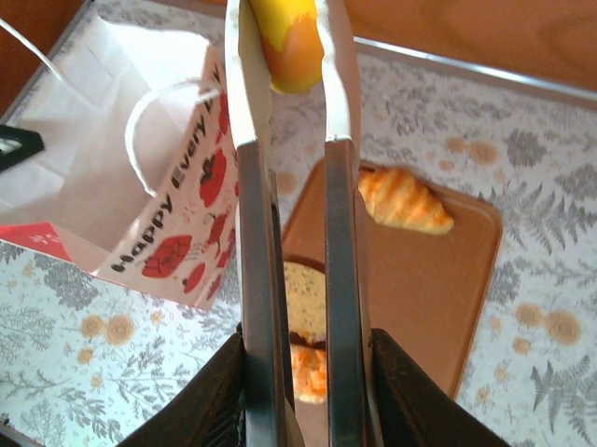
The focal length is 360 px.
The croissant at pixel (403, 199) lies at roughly 45.6 cm from the camera.
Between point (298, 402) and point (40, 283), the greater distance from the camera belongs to point (40, 283).
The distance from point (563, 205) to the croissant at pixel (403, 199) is 22.9 cm.
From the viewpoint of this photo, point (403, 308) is 45.8 cm away.
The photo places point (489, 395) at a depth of 42.2 cm.
